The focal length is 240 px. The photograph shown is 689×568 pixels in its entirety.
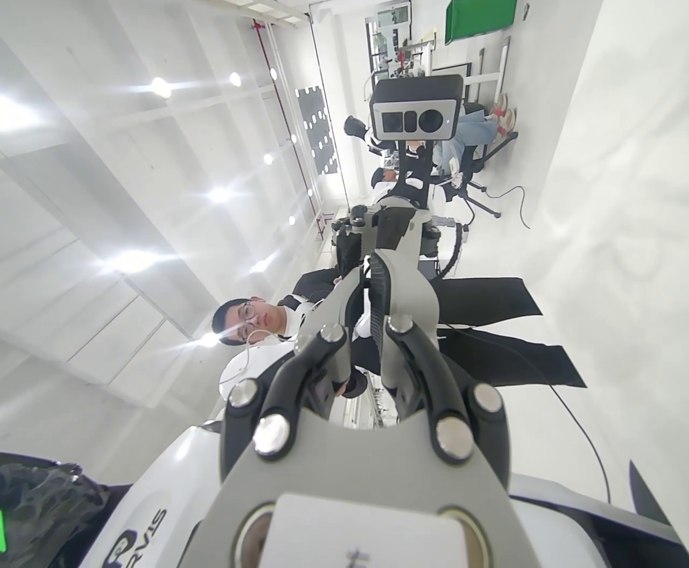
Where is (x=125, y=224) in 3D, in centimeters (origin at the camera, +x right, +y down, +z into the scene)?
(-298.6, -51.3, 298.7)

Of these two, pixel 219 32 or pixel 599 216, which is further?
pixel 219 32

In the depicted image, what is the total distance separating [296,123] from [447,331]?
6.391 m

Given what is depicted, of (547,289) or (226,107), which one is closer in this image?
(547,289)

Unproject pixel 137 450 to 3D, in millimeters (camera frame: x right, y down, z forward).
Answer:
(-2886, 2343, 3036)

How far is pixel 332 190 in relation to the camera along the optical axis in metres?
6.693

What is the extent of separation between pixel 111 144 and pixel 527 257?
425.9cm

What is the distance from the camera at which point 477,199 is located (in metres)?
2.695

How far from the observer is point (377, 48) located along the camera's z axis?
15.605ft

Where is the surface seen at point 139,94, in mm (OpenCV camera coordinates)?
(-2897, -2196, 3079)

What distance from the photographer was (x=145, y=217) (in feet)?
10.174

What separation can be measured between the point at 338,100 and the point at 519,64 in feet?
15.127

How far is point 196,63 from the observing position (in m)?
3.725

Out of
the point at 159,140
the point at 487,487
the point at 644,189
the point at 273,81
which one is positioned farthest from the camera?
the point at 273,81

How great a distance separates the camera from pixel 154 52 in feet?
10.488

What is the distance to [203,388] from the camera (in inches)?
149.83

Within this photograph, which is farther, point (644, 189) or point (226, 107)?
point (226, 107)

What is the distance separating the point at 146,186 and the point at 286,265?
2.794 meters

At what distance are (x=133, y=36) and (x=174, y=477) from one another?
192.76 inches

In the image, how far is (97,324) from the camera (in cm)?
276.3

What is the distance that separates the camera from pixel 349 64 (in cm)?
499.5

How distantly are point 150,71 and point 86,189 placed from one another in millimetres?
1794

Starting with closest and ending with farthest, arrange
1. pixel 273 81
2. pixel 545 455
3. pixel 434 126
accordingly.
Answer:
pixel 434 126 → pixel 545 455 → pixel 273 81
